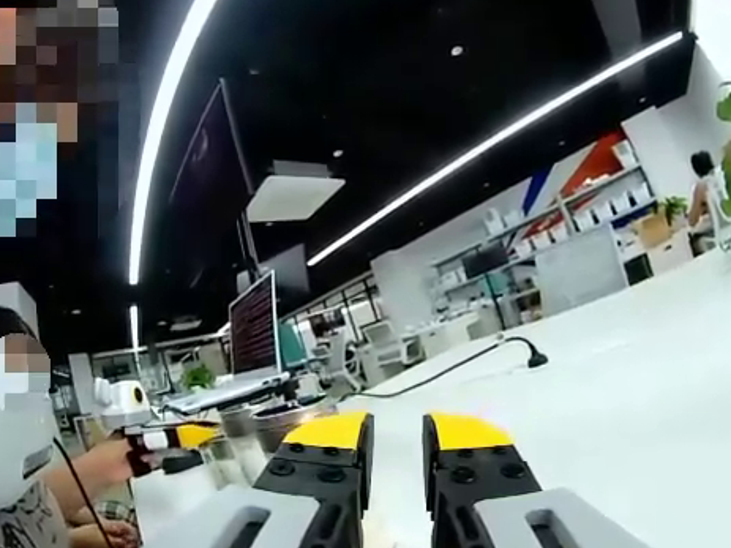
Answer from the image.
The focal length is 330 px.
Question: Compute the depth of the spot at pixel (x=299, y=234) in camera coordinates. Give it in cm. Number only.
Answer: 495.7

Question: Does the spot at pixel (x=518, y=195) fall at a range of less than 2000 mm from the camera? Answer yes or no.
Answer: no

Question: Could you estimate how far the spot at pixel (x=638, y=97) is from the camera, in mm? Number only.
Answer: 3148

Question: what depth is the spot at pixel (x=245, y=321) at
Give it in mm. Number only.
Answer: 880

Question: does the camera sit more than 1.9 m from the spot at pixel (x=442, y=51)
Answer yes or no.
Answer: yes

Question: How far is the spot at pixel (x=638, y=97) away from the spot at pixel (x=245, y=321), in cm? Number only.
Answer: 560.8

